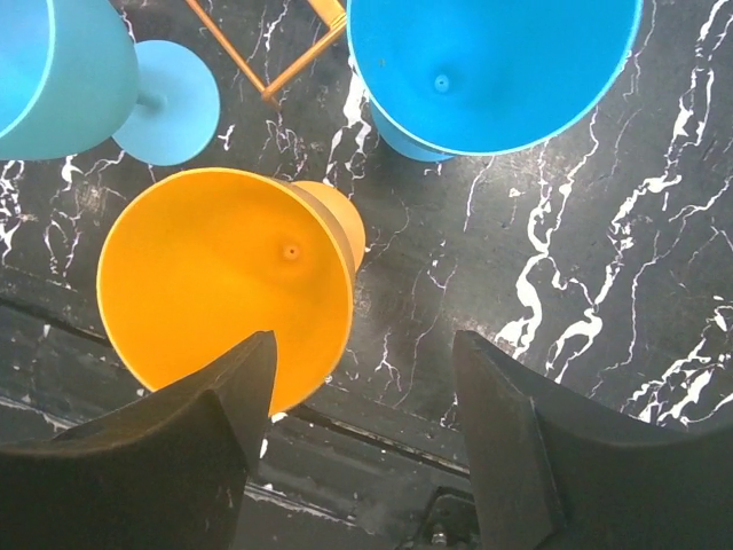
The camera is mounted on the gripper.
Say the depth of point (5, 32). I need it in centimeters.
Point (5, 32) sits about 19.7 centimeters away.
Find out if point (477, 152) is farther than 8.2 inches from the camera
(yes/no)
no
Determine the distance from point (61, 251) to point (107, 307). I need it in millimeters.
About 207 millimeters.
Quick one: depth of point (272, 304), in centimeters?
21.7 centimeters, roughly.
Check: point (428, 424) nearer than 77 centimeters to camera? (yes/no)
yes
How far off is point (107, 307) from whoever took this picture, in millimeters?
Roughly 161 millimeters.
